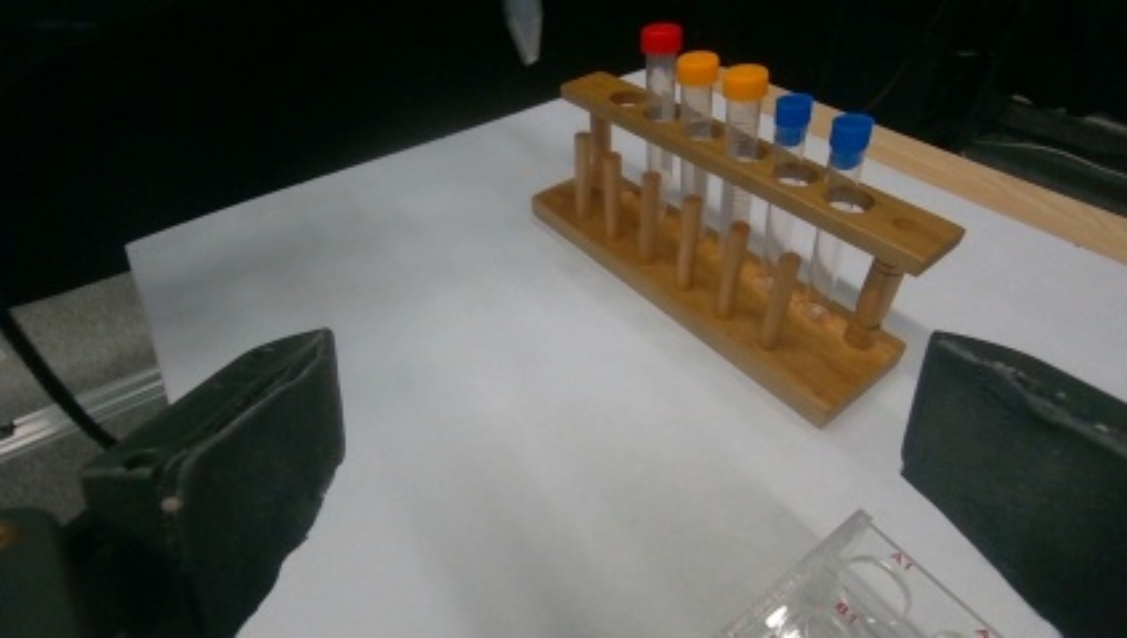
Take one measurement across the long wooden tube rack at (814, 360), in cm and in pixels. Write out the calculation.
Real span ≈ 10.4 cm
Edge pixels: (688, 327), (769, 145)
Apparent span = √((769 − 688)² + (327 − 145)²) = 199 px
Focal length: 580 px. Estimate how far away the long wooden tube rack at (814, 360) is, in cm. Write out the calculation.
Depth = focal length × real span ÷ apparent span = 580 × 10.4 ÷ 199 = 30.3 cm
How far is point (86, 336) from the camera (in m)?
1.275
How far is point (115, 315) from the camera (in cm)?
131.8
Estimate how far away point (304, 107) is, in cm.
112.7
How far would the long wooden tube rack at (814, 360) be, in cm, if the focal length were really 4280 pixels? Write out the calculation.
Depth = focal length × real span ÷ apparent span = 4280 × 10.4 ÷ 199 = 223.7 cm
